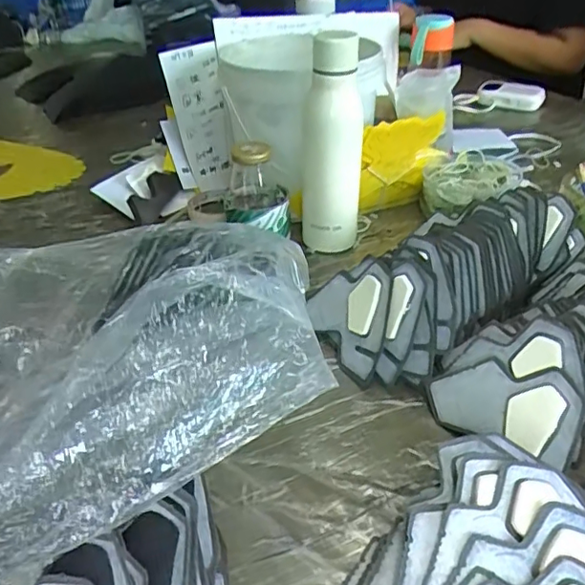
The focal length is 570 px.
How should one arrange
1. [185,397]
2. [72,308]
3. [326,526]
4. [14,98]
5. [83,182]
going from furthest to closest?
1. [14,98]
2. [83,182]
3. [72,308]
4. [326,526]
5. [185,397]

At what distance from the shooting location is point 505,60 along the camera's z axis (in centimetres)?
141.5

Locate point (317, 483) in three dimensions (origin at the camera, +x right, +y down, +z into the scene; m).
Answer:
(0.019, 0.142, 0.425)

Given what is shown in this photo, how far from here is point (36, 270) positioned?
59.3cm

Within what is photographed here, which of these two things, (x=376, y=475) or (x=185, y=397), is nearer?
(x=185, y=397)

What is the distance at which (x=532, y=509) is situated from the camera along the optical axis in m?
0.355

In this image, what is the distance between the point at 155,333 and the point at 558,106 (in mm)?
1027

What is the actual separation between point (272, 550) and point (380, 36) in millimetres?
869

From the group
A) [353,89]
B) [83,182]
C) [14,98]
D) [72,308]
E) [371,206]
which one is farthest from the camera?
[14,98]

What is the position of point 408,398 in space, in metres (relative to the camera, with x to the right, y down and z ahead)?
(0.102, 0.093, 0.504)

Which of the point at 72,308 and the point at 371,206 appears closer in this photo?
the point at 72,308

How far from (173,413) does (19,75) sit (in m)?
1.231

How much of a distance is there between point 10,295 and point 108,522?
0.344m

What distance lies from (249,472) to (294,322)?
121mm

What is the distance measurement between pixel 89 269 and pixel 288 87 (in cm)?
29.9

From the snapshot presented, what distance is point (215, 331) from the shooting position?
0.388 m

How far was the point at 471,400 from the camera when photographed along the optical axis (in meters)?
0.468

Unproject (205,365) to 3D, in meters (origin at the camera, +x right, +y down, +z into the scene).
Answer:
(-0.056, 0.048, 0.372)

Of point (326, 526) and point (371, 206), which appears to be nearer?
point (326, 526)

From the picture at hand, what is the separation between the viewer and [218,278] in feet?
1.357

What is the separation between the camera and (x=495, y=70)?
56.26 inches

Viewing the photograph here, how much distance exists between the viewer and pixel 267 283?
1.377 feet

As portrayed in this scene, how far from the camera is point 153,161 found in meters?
0.829
